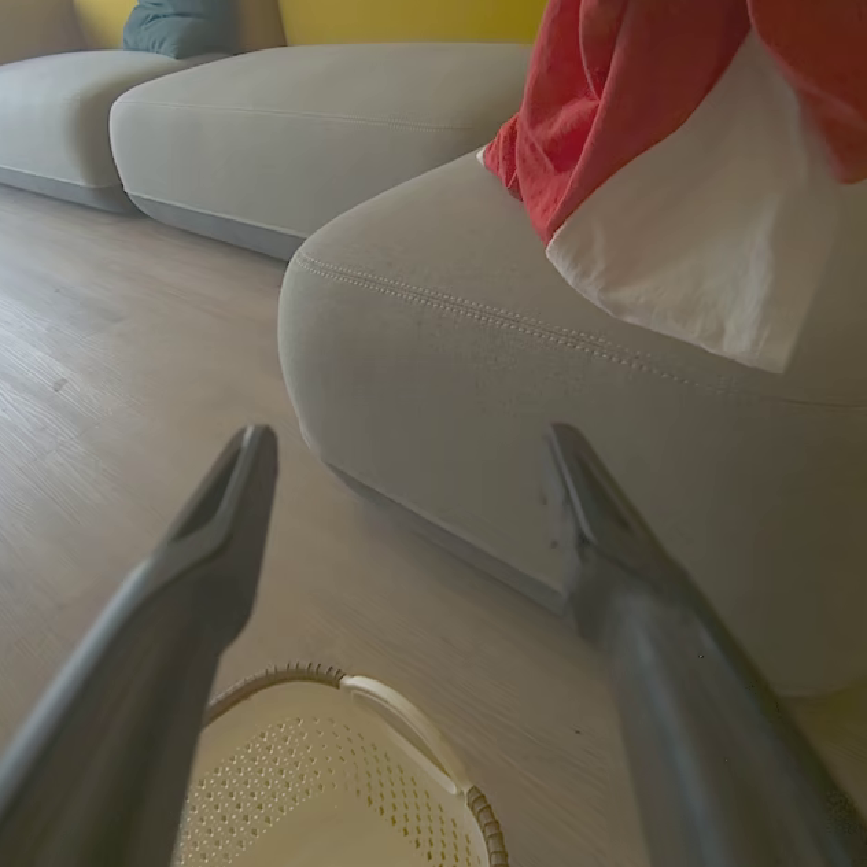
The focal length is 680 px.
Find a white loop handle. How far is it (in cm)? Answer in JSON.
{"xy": [360, 687], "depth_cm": 43.9}
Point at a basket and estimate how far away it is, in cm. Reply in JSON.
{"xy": [329, 793], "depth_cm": 52.1}
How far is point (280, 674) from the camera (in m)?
0.466
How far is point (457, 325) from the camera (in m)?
0.516
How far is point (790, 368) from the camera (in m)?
0.391
